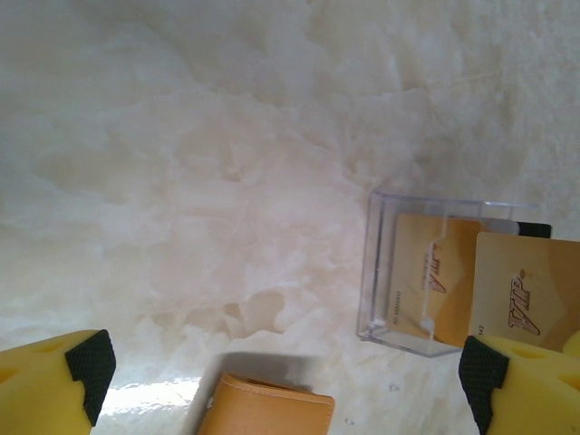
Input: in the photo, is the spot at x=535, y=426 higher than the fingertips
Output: no
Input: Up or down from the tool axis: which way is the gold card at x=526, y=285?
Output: down
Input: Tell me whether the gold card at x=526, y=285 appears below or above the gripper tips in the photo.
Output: above
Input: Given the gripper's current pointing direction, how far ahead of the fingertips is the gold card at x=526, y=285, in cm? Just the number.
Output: 8.6
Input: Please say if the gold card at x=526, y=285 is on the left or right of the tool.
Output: right
